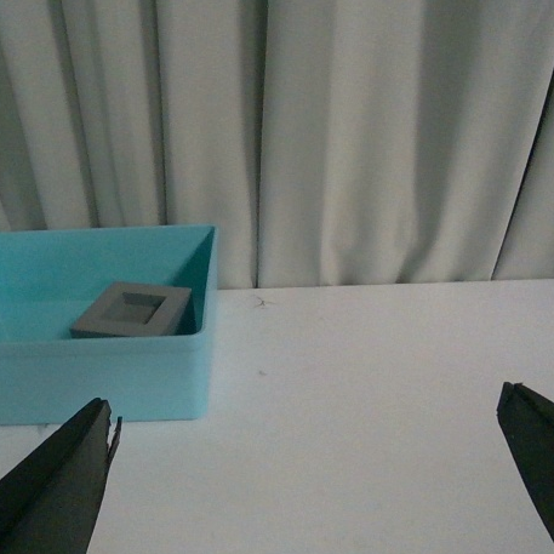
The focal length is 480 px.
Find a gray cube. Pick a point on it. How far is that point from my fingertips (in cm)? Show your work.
Where the fingertips would meet: pixel (284, 402), depth: about 10.0 cm
Gray cube: pixel (129, 309), depth: about 48.9 cm
Ahead = object depth - fingertip depth = 48.9 - 10.0 = 38.9 cm
Right of the fingertips: about -12.7 cm
Down from the fingertips: about -0.7 cm
Straight-line distance = sqrt(ahead^2 + right^2 + down^2) = sqrt(38.9^2 + (-12.7)^2 + (-0.7)^2) = 40.9 cm
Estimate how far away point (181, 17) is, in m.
0.469
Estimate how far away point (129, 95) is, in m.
0.510
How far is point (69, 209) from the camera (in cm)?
59.0
